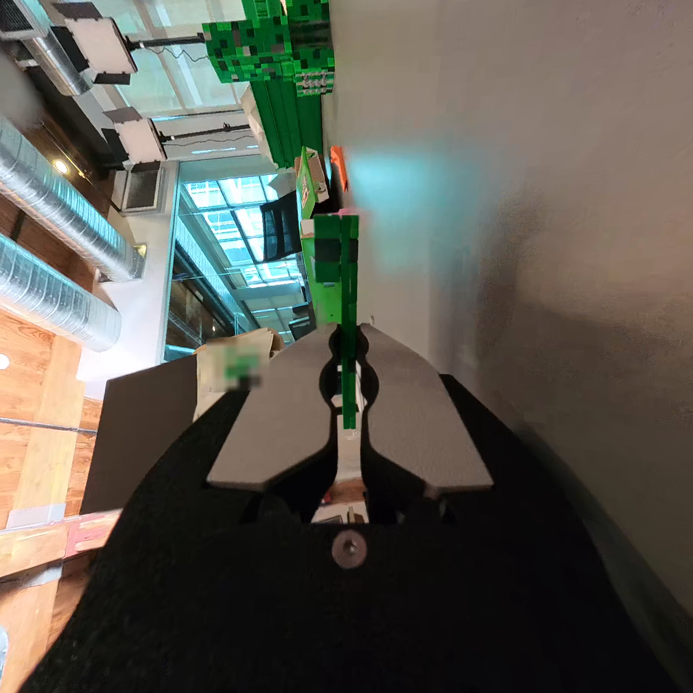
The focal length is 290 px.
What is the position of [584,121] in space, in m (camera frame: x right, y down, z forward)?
(0.043, -0.041, 0.053)

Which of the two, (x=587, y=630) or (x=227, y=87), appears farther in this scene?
(x=227, y=87)

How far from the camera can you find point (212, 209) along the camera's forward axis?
4.958 metres

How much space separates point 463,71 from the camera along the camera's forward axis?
0.088m

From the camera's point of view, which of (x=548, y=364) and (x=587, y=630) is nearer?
(x=587, y=630)

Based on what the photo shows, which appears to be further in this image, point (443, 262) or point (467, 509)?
point (443, 262)

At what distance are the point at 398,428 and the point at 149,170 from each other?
16.382ft

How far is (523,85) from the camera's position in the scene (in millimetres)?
66

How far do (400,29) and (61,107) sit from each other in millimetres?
4926

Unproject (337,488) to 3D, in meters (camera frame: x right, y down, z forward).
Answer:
(-0.071, 1.151, 2.351)

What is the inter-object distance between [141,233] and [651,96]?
4.336 m

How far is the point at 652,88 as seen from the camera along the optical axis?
4.2cm

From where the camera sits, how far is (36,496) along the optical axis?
235.9 cm

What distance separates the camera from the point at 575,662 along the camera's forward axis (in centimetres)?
3.9

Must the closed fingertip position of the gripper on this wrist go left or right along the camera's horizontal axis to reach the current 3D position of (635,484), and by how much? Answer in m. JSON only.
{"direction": "right", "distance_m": 0.052}

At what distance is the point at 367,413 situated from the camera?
0.265ft

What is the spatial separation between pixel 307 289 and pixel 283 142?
13.331 feet

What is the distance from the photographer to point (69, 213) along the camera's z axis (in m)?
2.414

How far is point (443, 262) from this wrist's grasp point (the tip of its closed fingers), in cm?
5.3

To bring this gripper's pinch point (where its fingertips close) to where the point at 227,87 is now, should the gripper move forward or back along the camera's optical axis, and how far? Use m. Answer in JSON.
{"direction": "forward", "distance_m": 3.385}

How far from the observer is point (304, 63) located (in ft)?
1.126

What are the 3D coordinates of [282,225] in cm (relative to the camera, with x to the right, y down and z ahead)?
(-33.6, -63.0, 151.7)

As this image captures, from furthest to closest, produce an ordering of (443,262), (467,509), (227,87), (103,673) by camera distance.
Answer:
(227,87) > (443,262) > (467,509) > (103,673)

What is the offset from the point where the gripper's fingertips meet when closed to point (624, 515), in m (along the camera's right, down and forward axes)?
(0.053, 0.041, -0.088)

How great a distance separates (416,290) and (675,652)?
5.56 inches

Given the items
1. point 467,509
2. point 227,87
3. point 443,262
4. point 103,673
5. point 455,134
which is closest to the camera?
point 103,673

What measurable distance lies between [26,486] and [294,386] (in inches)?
143.81
